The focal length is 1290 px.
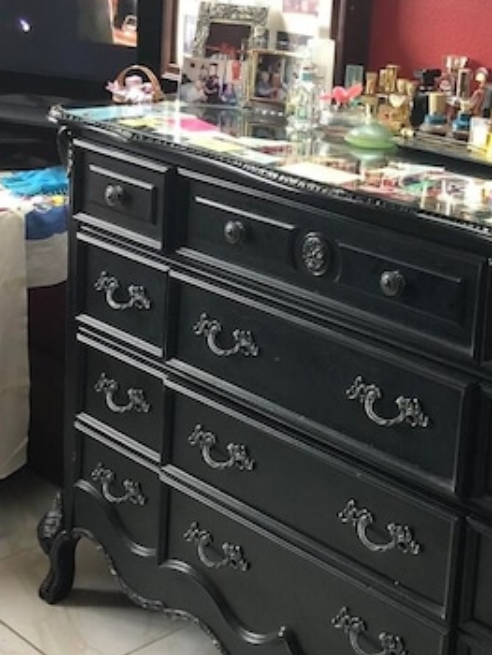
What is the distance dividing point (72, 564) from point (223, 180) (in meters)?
0.98

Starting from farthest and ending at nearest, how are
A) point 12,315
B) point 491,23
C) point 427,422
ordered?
point 12,315, point 491,23, point 427,422

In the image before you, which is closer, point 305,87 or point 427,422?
point 427,422

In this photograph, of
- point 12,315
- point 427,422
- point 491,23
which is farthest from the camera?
point 12,315

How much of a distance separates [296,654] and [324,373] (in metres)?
0.48

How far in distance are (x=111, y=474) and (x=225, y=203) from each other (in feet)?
2.13

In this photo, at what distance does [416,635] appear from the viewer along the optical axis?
1.93m

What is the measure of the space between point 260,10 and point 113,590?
1.22 meters

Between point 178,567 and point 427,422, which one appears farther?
point 178,567

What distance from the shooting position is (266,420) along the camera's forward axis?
2091 millimetres

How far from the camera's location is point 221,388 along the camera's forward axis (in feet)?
7.07

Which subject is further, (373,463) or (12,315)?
(12,315)

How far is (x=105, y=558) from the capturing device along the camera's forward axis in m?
2.75

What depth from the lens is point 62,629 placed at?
102 inches

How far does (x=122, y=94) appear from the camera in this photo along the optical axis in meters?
2.57

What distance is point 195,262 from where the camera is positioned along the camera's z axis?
84.5 inches

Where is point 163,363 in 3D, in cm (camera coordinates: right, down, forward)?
(-14, 6, 226)

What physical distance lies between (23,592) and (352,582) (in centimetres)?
96

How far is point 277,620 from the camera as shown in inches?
85.2

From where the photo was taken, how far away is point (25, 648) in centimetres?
253

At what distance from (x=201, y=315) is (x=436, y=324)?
506 mm

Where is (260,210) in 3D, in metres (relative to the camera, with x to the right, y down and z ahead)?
(0.02, -0.18, 2.00)

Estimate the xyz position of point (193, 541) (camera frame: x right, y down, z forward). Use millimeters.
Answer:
(-90, 370, 2292)
